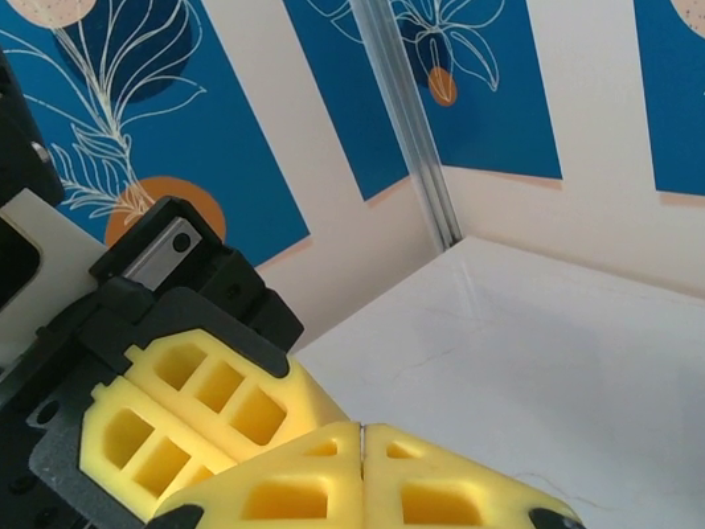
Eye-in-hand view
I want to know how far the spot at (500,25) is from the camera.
approximately 24.3 inches
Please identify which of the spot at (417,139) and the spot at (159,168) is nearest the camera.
the spot at (159,168)
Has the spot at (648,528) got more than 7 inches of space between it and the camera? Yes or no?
yes
